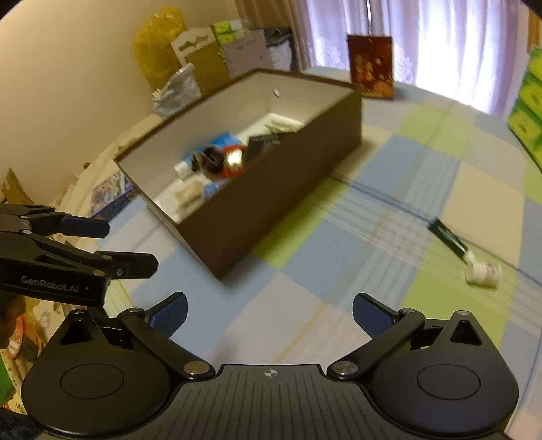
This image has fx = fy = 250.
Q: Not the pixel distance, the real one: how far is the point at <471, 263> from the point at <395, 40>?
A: approximately 1294 mm
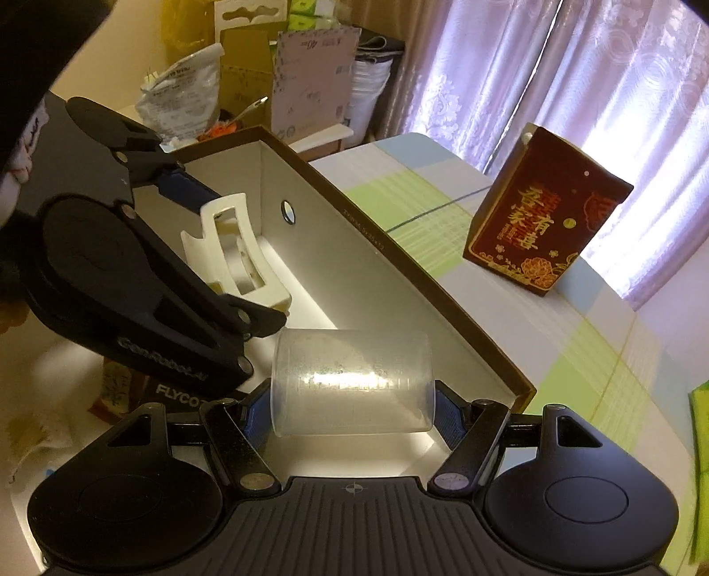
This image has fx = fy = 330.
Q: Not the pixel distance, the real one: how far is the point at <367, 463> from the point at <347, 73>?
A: approximately 1109 mm
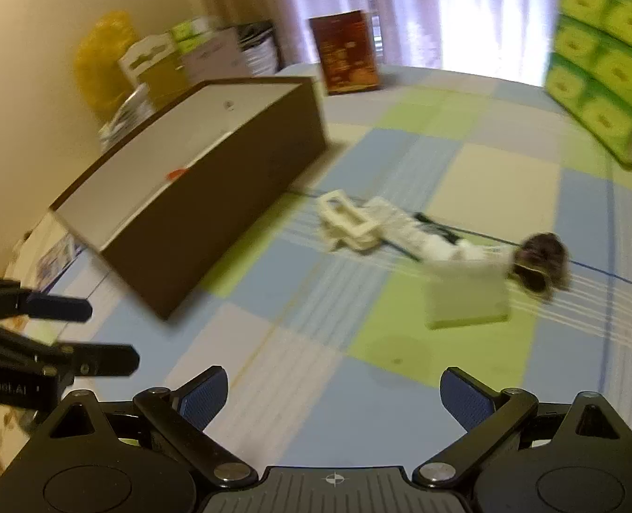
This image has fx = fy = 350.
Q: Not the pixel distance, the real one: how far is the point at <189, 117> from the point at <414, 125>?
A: approximately 361 mm
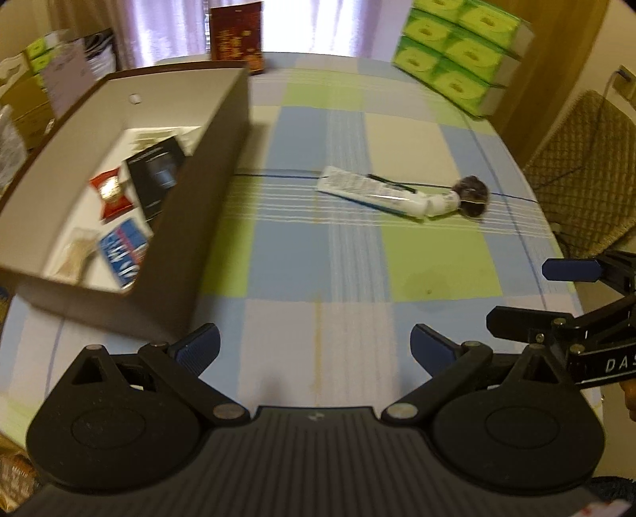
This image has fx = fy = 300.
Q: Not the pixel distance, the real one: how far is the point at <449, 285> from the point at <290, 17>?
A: approximately 1355 mm
